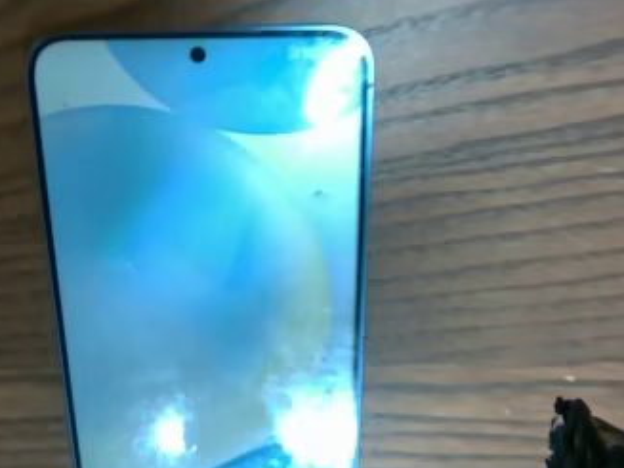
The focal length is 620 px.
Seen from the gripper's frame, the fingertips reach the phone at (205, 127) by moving 1 cm left, 3 cm up and 6 cm forward.
